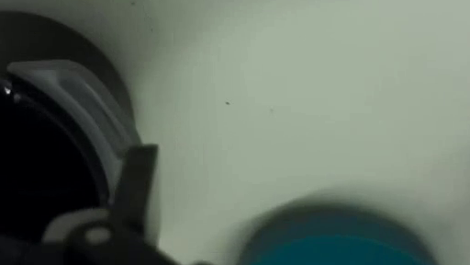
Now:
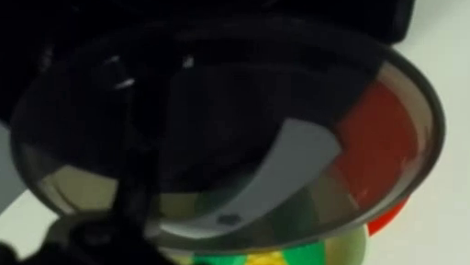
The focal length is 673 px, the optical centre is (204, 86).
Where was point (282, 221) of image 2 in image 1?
out of view
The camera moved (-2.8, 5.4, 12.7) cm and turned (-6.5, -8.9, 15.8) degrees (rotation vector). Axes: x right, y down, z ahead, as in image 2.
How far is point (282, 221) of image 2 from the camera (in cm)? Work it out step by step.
In image 1: out of view, so can't triangulate
Depth ~ 18.2 cm
